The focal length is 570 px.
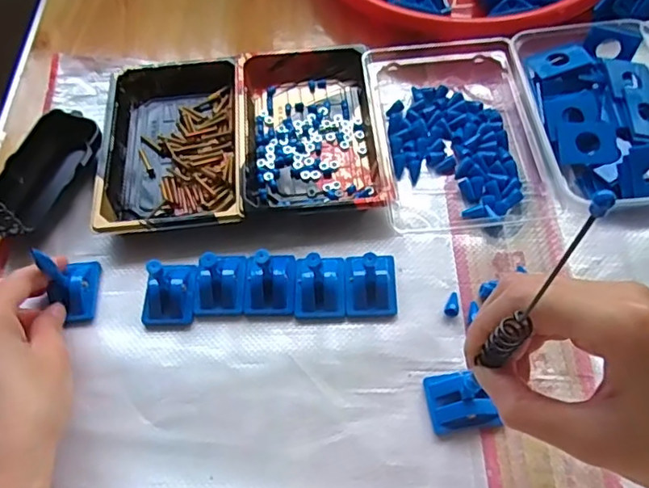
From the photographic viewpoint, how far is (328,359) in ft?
1.201

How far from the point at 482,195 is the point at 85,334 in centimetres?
29.9

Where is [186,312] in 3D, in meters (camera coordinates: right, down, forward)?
(-0.093, 0.046, 0.385)

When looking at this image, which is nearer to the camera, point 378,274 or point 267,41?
point 378,274

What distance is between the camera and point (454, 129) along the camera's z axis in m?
0.450

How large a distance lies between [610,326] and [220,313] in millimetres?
246

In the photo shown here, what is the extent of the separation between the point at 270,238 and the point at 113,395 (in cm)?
15.0

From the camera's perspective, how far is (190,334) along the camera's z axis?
383 mm

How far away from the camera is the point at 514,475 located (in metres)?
0.326

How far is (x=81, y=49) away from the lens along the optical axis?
20.94 inches

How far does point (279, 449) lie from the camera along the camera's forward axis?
1.120 feet

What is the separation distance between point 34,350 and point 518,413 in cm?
26.1

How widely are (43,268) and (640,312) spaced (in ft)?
1.110

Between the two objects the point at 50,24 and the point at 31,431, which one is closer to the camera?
the point at 31,431

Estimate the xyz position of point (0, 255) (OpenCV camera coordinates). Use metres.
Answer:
(-0.241, 0.009, 0.423)

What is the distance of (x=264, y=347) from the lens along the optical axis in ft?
1.223

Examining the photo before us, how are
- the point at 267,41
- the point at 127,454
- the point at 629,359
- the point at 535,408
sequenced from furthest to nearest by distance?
the point at 267,41, the point at 127,454, the point at 535,408, the point at 629,359

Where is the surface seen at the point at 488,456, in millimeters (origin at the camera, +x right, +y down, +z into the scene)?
(97, 125, 334)

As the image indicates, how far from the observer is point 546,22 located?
46.9 centimetres

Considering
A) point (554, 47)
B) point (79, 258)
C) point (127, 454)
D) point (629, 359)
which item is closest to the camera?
point (629, 359)

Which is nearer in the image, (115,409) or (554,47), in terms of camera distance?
(115,409)

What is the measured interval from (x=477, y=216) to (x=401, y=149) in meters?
0.082

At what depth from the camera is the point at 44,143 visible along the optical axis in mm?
449
